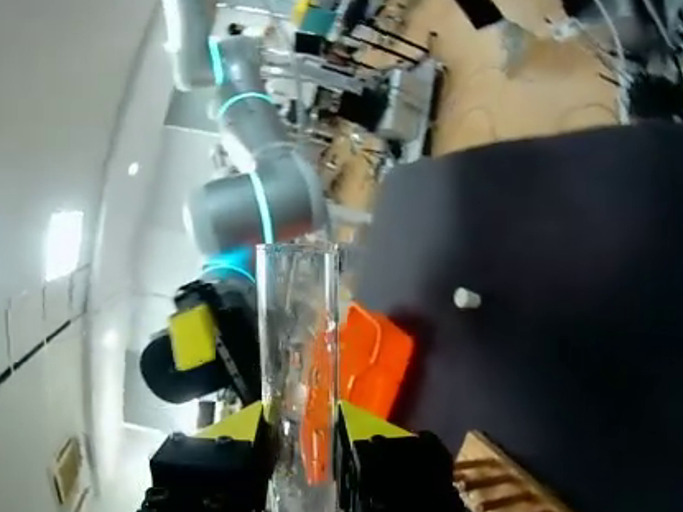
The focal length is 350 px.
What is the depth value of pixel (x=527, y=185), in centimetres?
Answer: roughly 34.9 centimetres
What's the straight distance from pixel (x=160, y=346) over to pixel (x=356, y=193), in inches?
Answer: roughly 125.8 inches
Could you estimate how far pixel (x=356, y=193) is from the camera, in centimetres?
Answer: roughly 336.9 centimetres
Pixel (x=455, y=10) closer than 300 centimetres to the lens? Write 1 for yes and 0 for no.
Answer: 1
